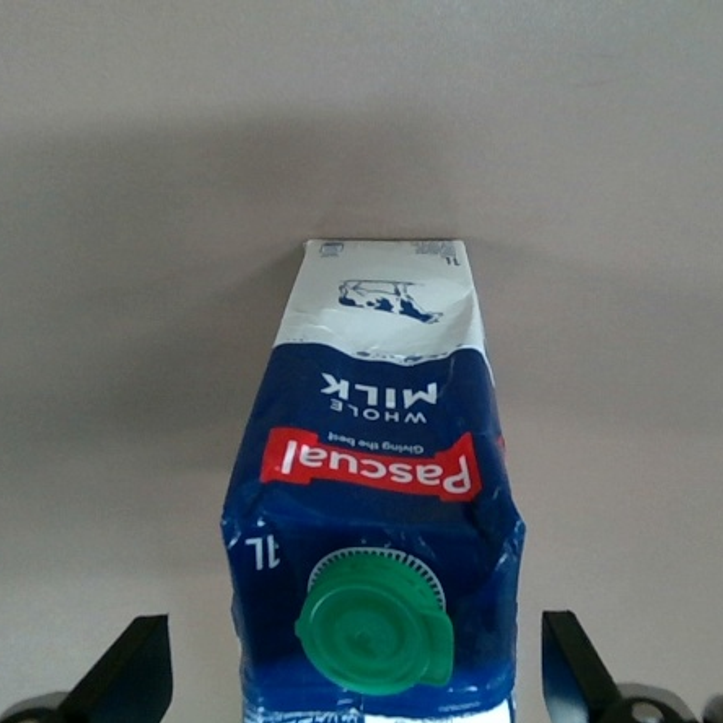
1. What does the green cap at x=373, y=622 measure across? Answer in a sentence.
The true width of the green cap at x=373, y=622 is 34 millimeters.
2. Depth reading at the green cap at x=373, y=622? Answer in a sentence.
Judging by eye, the green cap at x=373, y=622 is 134 millimeters from the camera.
